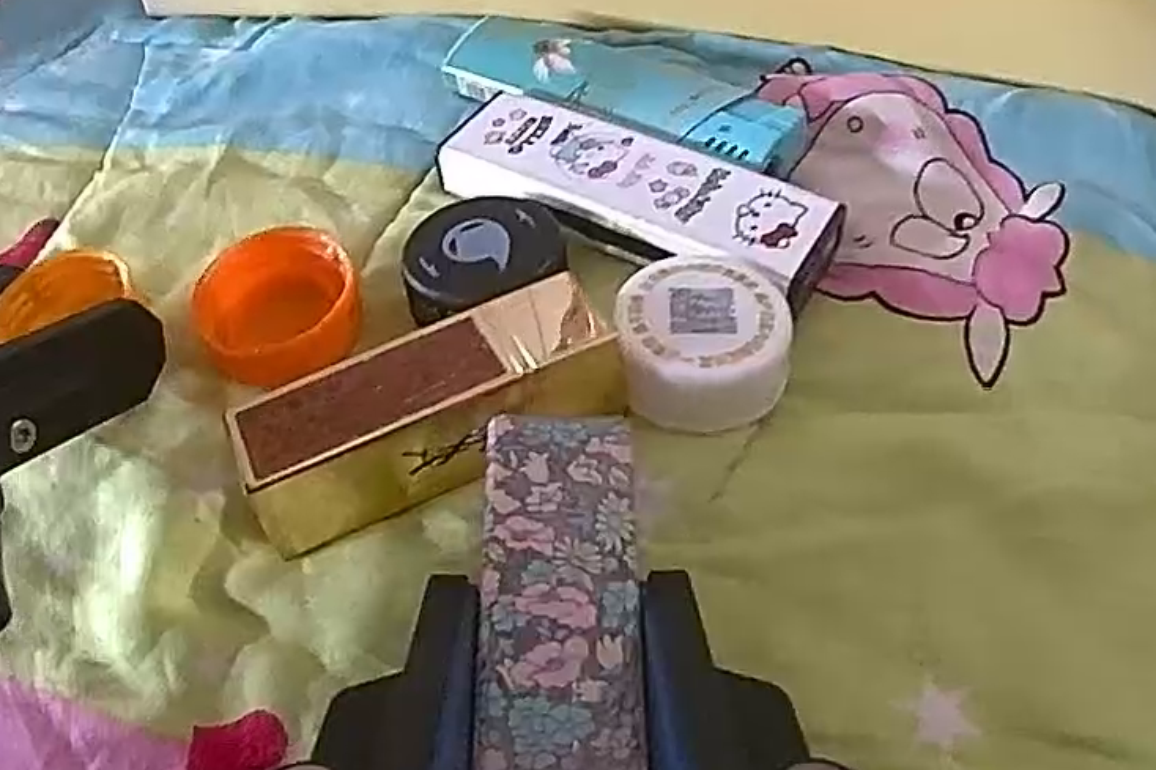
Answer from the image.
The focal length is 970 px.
Counting pixel columns from the left edge, does the gold box at column 340, row 449 come after the middle column? No
Would the NumPy slice img[:, img.shape[1] // 2:] include the part of the gold box at column 340, row 449? No
